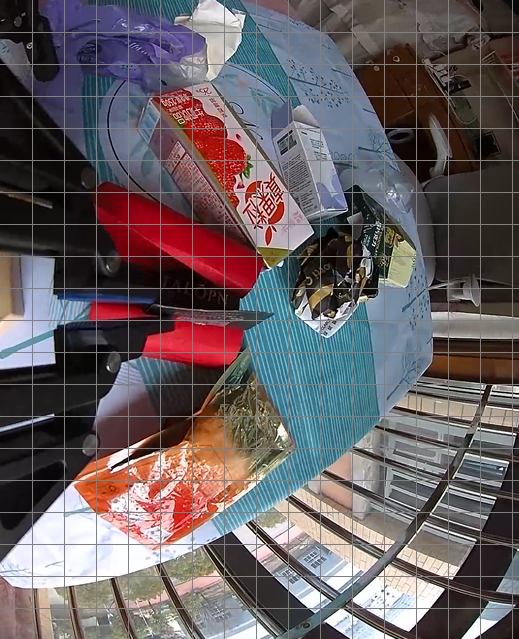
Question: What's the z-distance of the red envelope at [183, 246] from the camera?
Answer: 0.121 meters

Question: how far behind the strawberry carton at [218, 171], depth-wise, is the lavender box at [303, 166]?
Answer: 0.053 meters

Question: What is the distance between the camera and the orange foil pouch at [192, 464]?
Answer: 0.139 meters

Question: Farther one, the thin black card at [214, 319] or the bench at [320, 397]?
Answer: The bench

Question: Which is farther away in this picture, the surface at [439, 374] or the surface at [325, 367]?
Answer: The surface at [439, 374]

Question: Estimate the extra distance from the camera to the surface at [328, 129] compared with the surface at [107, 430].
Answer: 0.116 meters

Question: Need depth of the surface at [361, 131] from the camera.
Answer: 0.299 meters

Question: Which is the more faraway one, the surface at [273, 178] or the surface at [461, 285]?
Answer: The surface at [461, 285]

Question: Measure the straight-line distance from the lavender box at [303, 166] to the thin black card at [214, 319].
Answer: 0.147 meters

